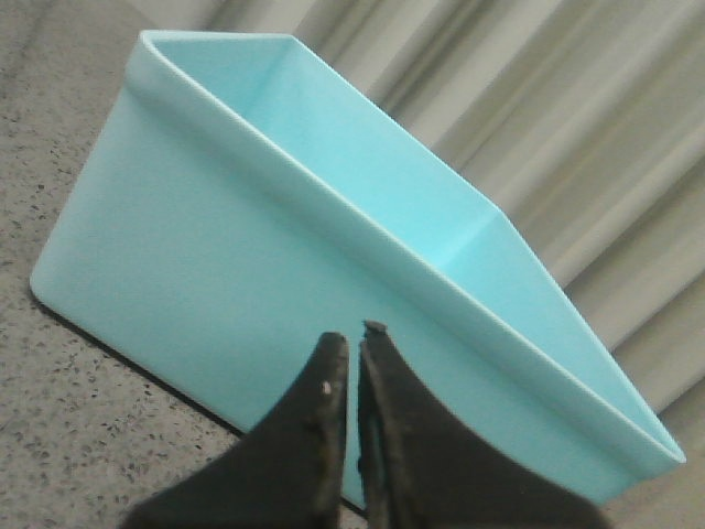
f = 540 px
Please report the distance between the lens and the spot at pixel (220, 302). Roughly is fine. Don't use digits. One hundred eighty-two millimetres
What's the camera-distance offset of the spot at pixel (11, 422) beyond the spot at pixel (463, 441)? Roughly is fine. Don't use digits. Eighty-eight millimetres
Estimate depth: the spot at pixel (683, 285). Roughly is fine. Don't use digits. Six hundred eighty-seven millimetres
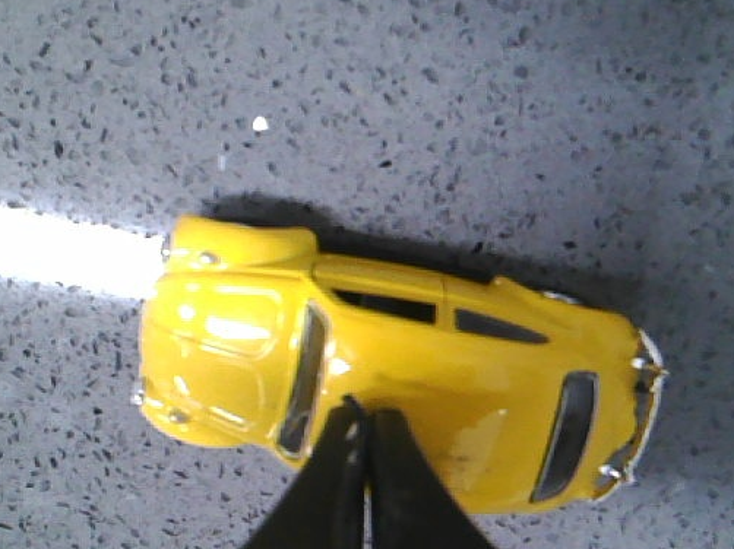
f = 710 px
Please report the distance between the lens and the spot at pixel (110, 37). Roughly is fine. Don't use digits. One hundred fifty-five millimetres
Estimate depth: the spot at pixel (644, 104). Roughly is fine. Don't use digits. One hundred fifty-four millimetres
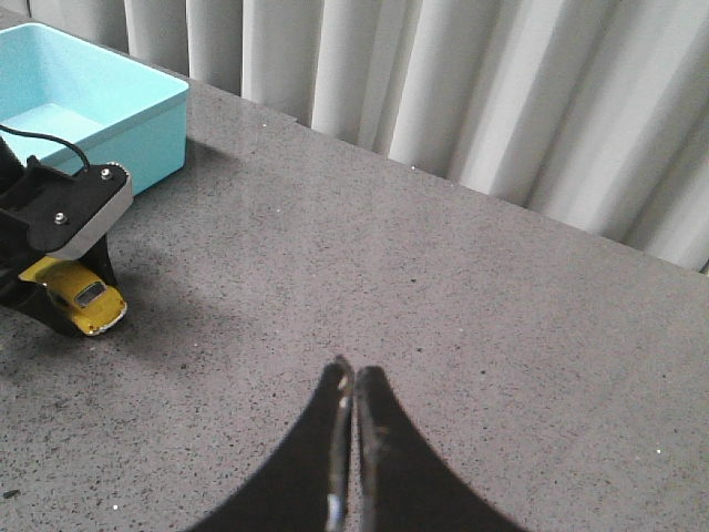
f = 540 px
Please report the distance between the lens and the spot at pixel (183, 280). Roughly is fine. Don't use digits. Five hundred fourteen millimetres
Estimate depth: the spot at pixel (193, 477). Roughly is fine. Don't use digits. Three hundred seventy-eight millimetres
